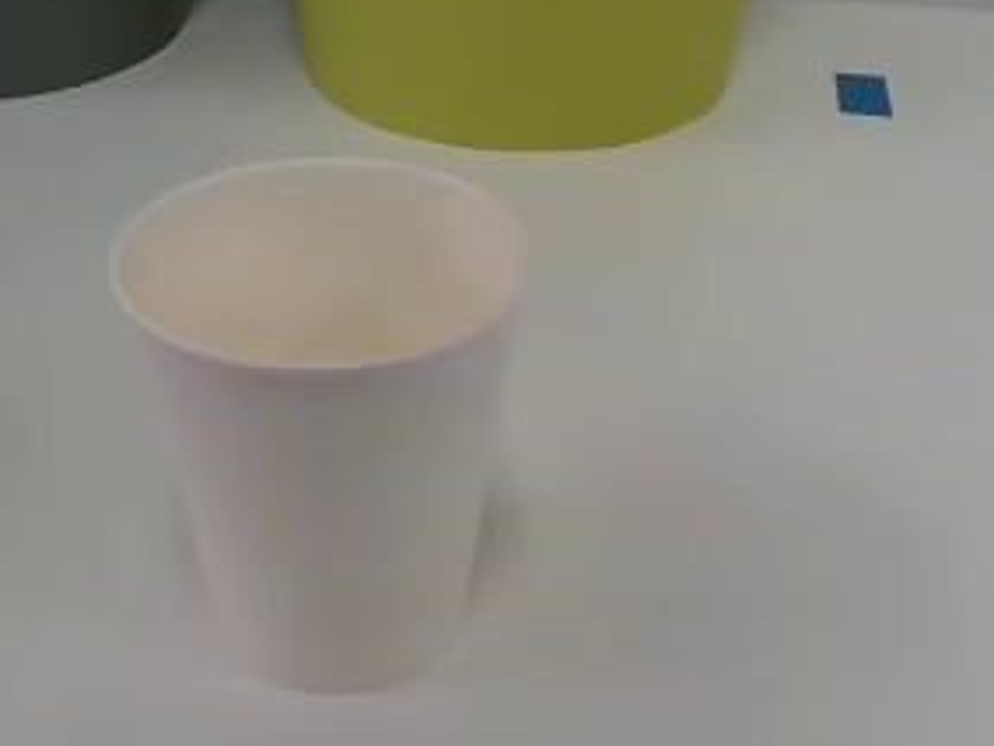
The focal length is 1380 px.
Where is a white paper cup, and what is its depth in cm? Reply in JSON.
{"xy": [323, 411], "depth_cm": 21.2}
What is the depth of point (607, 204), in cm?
42.9
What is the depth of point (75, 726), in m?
0.259
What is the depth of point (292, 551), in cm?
23.8
